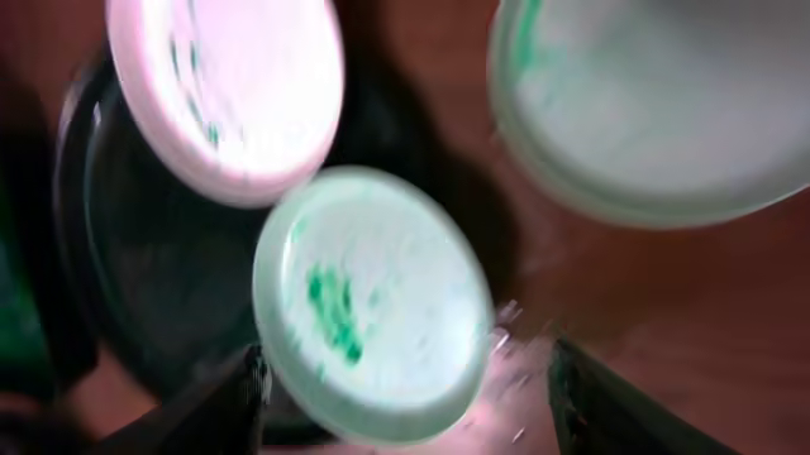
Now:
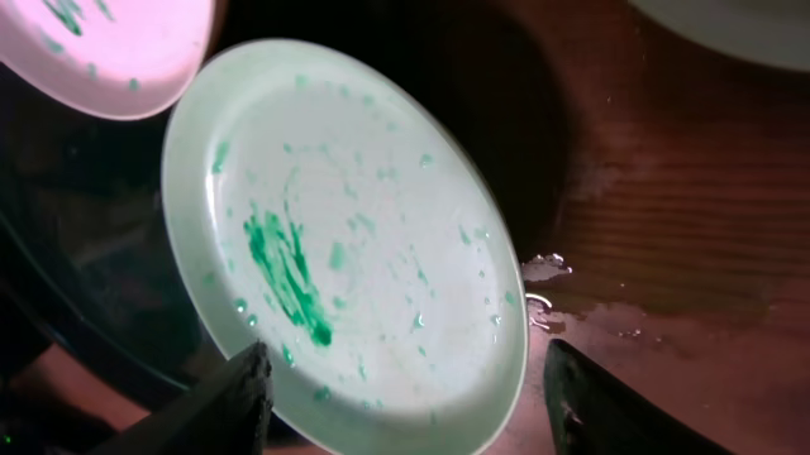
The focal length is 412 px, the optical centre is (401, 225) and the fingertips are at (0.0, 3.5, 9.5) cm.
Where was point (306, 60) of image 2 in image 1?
[374, 186]
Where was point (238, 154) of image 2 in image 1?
[315, 231]
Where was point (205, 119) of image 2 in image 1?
[298, 212]
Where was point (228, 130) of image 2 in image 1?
[311, 219]
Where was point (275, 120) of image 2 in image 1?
[346, 216]
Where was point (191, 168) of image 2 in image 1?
[279, 236]
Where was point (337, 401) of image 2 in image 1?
[359, 406]
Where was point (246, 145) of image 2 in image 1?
[322, 226]
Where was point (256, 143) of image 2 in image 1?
[329, 228]
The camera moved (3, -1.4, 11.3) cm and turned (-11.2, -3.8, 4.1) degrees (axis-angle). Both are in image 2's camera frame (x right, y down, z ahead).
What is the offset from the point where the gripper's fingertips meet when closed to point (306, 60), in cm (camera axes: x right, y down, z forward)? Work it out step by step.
Same point in image 1: (374, 186)
Lens distortion: small
Corrected for the turn = (374, 186) rotated by (11.2, 3.8, -4.1) degrees = (395, 104)
Disparity in x = 395 - 306 = 89 px
Pixels from centre = 395 - 401 = -6 px
Depth = (focal length * move right - pixels from centre * move ahead) / disparity = (412 * 3 - (-6) * 11.3) / 89 = (1236 - (-67.8)) / 89 = 1303.8 / 89 = 14.6 cm
Right of the camera = (x - centre x) * depth / focal length = (306 - 401) * 14.6 / 412 = -3.4 cm
Down from the camera = (y - centre y) * depth / focal length = (60 - 225) * 14.6 / 412 = -5.8 cm
Offset = (right, down, depth) - fingertips = (-3.4, -5.8, 14.6) - (0.0, 3.5, 9.5) = (-3.4, -9.3, 5.1) cm
If I closed now, would that point be between the fingertips? no
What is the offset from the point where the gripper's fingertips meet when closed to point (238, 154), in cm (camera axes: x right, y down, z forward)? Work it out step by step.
Same point in image 1: (315, 231)
Lens distortion: small
Corrected for the turn = (315, 231) rotated by (11.2, 3.8, -4.1) degrees = (340, 155)
Disparity in x = 340 - 238 = 102 px
Pixels from centre = 340 - 401 = -61 px
Depth = (focal length * move right - pixels from centre * move ahead) / disparity = (412 * 3 - (-61) * 11.3) / 102 = (1236 - (-689.3)) / 102 = 1925.3 / 102 = 18.9 cm
Right of the camera = (x - centre x) * depth / focal length = (238 - 401) * 18.9 / 412 = -7.5 cm
Down from the camera = (y - centre y) * depth / focal length = (154 - 225) * 18.9 / 412 = -3.3 cm
Offset = (right, down, depth) - fingertips = (-7.5, -3.3, 18.9) - (0.0, 3.5, 9.5) = (-7.5, -6.8, 9.4) cm
If I closed now, would that point be between the fingertips? no
